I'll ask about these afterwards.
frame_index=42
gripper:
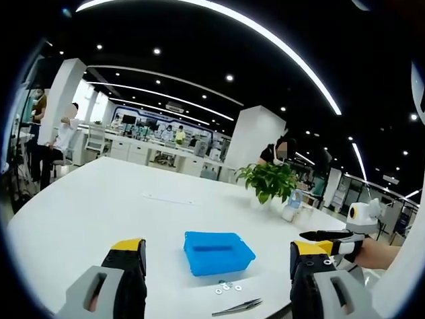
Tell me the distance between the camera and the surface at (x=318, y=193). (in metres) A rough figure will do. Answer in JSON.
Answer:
{"estimate_m": 1.5}
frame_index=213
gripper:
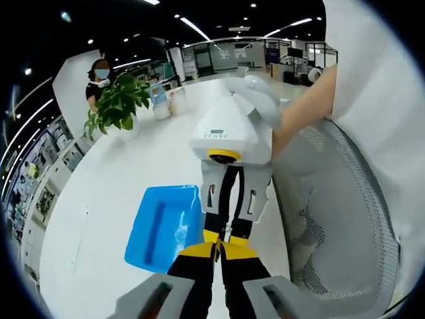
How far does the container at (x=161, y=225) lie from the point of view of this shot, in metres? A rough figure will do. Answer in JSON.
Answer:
{"estimate_m": 0.3}
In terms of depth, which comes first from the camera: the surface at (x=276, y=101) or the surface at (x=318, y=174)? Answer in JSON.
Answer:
{"estimate": "surface at (x=276, y=101)"}
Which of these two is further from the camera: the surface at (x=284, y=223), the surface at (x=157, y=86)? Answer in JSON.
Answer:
{"estimate": "surface at (x=157, y=86)"}
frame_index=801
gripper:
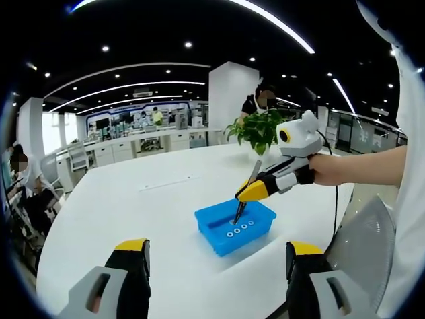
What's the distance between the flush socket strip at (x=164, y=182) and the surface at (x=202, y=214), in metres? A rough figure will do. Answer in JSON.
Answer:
{"estimate_m": 0.3}
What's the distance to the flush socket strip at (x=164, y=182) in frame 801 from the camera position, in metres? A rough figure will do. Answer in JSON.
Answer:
{"estimate_m": 0.6}
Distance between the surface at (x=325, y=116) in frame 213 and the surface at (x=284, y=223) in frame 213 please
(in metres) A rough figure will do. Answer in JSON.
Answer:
{"estimate_m": 0.2}
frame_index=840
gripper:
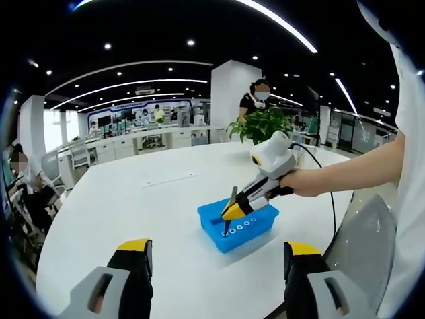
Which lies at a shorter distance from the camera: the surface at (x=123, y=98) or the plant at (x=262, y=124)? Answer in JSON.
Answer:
{"estimate": "plant at (x=262, y=124)"}
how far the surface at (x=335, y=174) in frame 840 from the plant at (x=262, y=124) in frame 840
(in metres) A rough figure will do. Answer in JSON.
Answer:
{"estimate_m": 0.6}
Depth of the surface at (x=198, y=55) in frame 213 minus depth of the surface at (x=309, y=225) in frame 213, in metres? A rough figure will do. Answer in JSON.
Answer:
{"estimate_m": 4.4}
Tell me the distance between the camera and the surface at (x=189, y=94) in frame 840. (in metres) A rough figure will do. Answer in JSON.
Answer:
{"estimate_m": 5.2}
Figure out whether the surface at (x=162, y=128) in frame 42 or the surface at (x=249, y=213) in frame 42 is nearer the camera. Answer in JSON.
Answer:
{"estimate": "surface at (x=249, y=213) in frame 42"}
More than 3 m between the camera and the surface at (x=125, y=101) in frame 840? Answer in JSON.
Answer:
{"estimate": true}
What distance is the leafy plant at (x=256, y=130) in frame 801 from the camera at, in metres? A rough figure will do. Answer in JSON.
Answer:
{"estimate_m": 0.7}
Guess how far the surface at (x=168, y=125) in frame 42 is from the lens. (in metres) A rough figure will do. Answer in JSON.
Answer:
{"estimate_m": 5.3}
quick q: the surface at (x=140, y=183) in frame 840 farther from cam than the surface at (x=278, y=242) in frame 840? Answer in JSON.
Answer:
{"estimate": true}
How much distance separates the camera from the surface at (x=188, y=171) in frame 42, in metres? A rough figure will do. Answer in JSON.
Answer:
{"estimate_m": 2.8}
